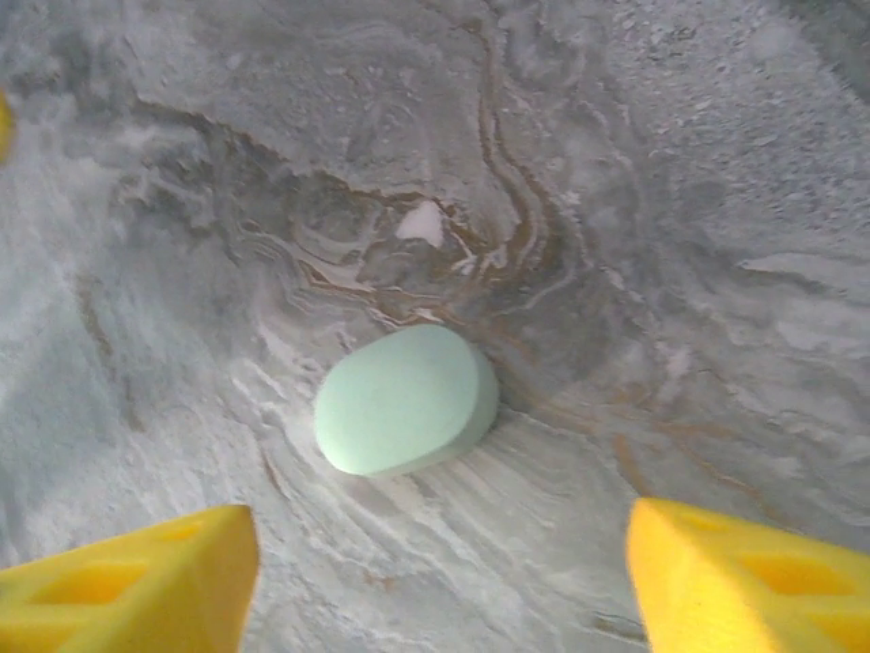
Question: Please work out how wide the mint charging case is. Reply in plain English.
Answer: Edge to edge, the mint charging case spans 4 centimetres.

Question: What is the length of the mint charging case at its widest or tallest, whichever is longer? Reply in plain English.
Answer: At full length, the mint charging case measures close to 6 centimetres.

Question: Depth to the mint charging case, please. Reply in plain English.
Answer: The picture puts the mint charging case at a depth of 16 centimetres.

